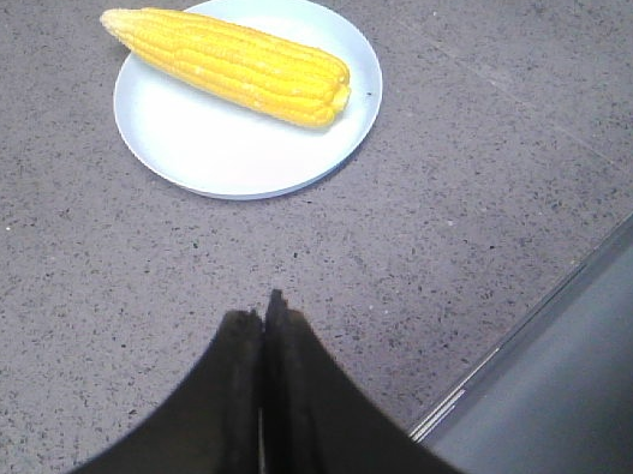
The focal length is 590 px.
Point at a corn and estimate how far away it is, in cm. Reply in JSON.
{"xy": [282, 78], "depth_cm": 36.8}
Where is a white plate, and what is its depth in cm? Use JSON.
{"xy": [219, 149], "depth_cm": 39.4}
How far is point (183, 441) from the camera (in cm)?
7.2
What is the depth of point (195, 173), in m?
0.38
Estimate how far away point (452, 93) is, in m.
0.41
